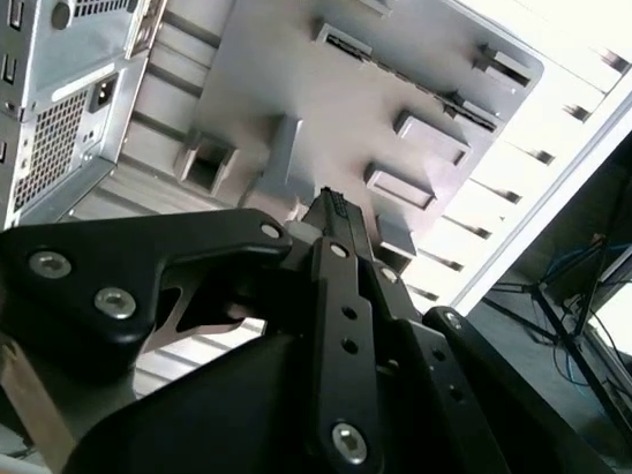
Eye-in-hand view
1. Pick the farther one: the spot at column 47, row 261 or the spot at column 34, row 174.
The spot at column 34, row 174
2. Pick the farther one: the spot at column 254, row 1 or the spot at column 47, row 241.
The spot at column 254, row 1
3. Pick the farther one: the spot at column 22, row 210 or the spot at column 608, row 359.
The spot at column 608, row 359
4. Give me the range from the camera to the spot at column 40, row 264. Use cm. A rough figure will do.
Approximately 7 cm
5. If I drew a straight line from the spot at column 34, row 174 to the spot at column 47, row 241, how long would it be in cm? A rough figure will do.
Approximately 22 cm
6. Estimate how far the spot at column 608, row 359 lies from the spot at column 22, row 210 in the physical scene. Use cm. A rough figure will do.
Approximately 137 cm
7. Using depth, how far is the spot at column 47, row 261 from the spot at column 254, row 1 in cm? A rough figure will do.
Approximately 29 cm
